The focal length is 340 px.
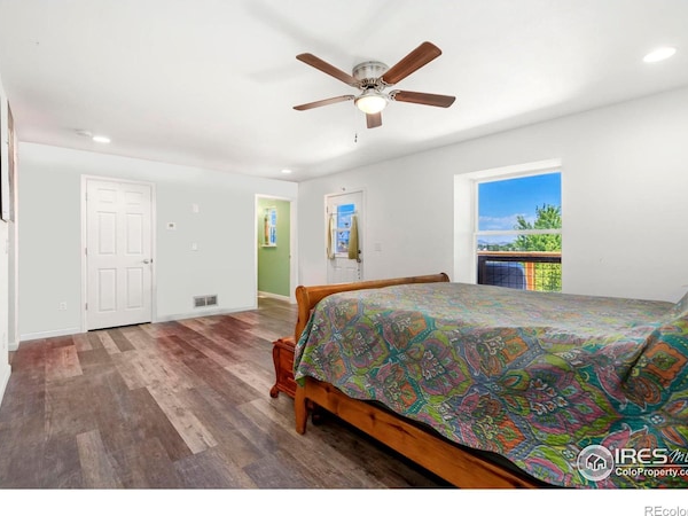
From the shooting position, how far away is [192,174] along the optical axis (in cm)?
527

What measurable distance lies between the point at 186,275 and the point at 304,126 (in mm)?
3149

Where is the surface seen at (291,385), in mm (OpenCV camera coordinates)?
(-374, 923, 2426)

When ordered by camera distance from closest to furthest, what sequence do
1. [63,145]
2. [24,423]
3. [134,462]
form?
[134,462] → [24,423] → [63,145]

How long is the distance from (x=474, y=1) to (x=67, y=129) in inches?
159

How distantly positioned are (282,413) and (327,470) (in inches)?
27.4

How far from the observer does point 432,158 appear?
4250 millimetres

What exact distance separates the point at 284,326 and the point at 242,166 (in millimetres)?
2529

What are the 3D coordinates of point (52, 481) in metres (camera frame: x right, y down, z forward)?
(-1.39, 1.07, 1.63)

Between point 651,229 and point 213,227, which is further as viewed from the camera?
point 213,227

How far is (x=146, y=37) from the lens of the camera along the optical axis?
2.04 m

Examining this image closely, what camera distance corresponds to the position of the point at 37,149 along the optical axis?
413cm

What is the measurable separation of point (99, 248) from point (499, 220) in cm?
517

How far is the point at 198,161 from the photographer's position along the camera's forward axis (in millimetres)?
4874

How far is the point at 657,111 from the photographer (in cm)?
267

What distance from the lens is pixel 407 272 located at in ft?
14.9

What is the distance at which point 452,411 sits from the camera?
1329 mm

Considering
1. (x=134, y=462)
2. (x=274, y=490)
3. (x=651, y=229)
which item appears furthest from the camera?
(x=651, y=229)

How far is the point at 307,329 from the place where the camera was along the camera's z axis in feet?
6.65

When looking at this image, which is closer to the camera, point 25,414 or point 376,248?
point 25,414

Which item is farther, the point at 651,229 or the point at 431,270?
the point at 431,270

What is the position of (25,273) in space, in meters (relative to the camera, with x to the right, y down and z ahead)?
(-3.76, 0.18, 4.05)

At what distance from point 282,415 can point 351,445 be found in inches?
22.4
